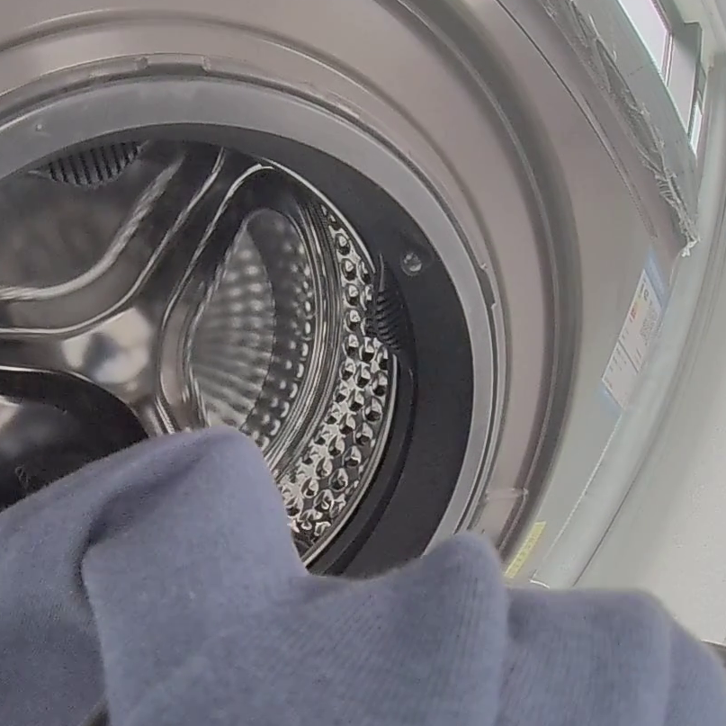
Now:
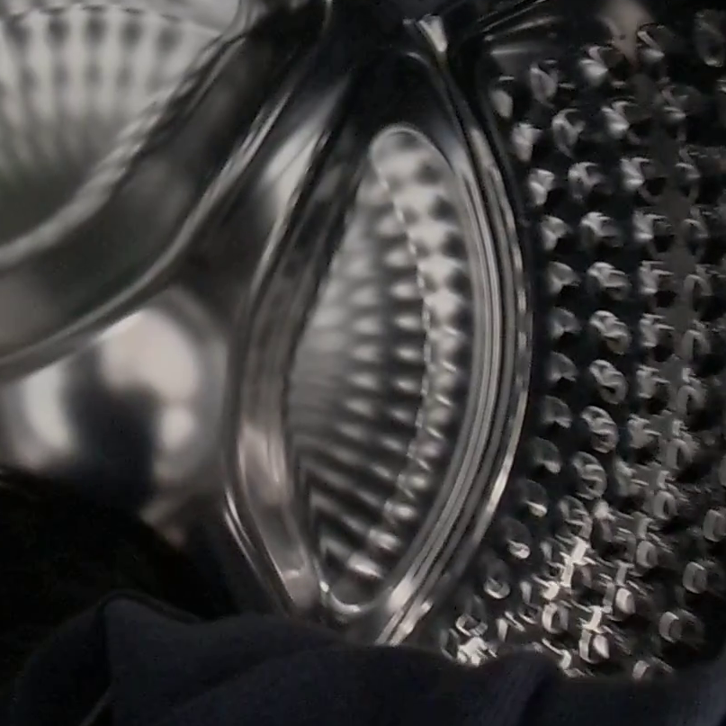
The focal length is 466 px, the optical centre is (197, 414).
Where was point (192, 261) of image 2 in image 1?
[147, 289]
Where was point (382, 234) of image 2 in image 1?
[242, 271]
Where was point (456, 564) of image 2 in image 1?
[292, 451]
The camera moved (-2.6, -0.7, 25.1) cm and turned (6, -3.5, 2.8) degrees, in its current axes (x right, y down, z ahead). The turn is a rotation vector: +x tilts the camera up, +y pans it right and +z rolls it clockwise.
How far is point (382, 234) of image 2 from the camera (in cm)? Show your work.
Same point in image 1: (242, 271)
Lens distortion: too large to triangulate
Depth by eye: about 21.9 cm
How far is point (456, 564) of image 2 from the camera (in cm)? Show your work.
Same point in image 1: (292, 451)
Lens distortion: too large to triangulate
Depth by eye: about 28.4 cm
